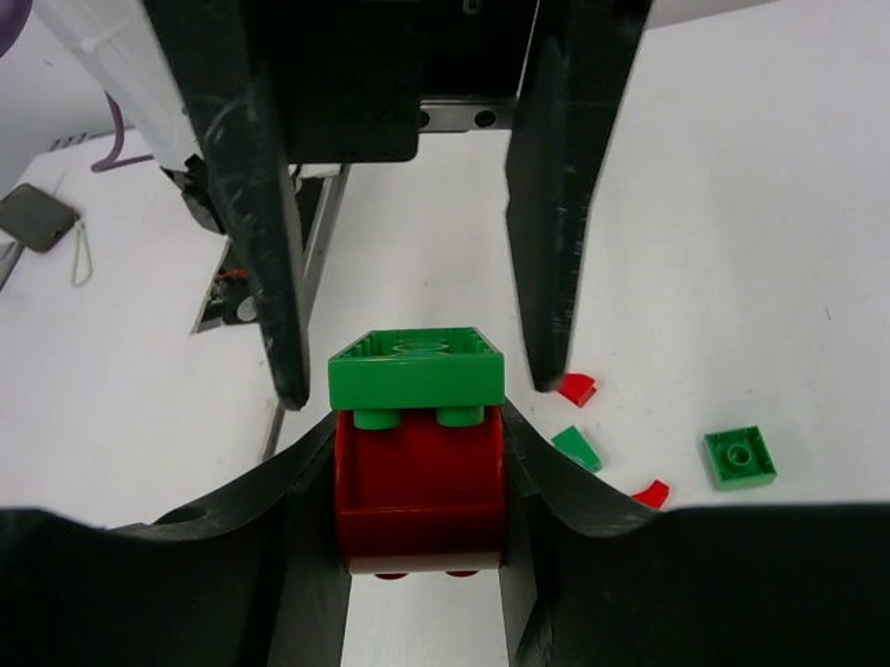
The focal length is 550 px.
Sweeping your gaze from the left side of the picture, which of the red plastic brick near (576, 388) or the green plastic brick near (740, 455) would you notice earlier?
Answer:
the red plastic brick
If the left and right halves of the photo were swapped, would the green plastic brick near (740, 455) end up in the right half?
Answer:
no
